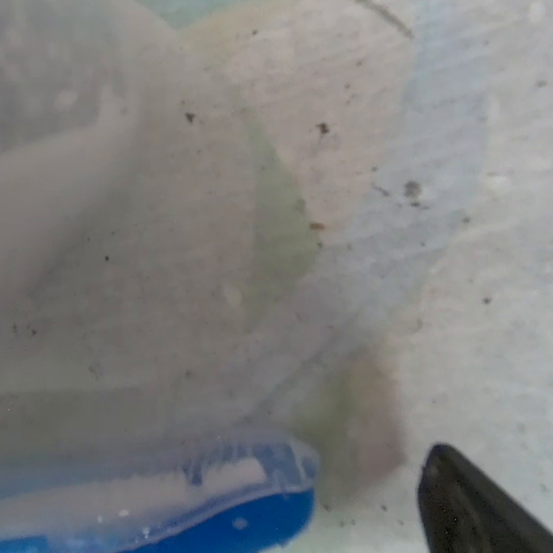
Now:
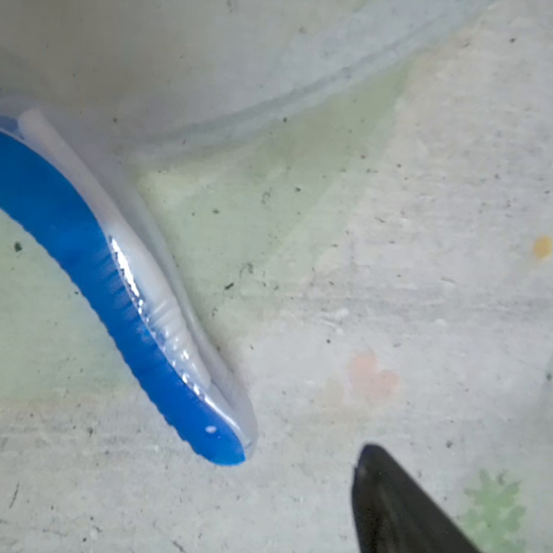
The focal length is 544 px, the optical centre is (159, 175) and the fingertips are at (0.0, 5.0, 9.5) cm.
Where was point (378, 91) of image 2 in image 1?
[317, 419]
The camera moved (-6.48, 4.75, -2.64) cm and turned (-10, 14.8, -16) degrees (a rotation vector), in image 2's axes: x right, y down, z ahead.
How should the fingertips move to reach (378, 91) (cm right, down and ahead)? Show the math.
Match in image 1: (317, 419)
Lens distortion: small
Without the rotation = (317, 419) rotated by (10, -14.8, 16) degrees = (115, 320)
Parallax in x = 115 - 378 = -263 px
Pixels from centre = 115 - 159 = -44 px
Depth = (focal length * move right - pixels from centre * move ahead) / parallax = (544 * (-6.48) - (-44) * (-2.64)) / (-263) = (-3525.12 - 116.16) / (-263) = -3641.28 / (-263) = 13.8 cm
Right of the camera = (x - centre x) * depth / focal length = (378 - 159) * 13.8 / 544 = 5.6 cm
Down from the camera = (y - centre y) * depth / focal length = (91 - 175) * 13.8 / 544 = -2.1 cm
From the fingertips = (right, down, depth) - fingertips = (5.6, -2.1, 13.8) - (0.0, 5.0, 9.5) = (5.6, -7.1, 4.3) cm
Is that point where the fingertips would close? no
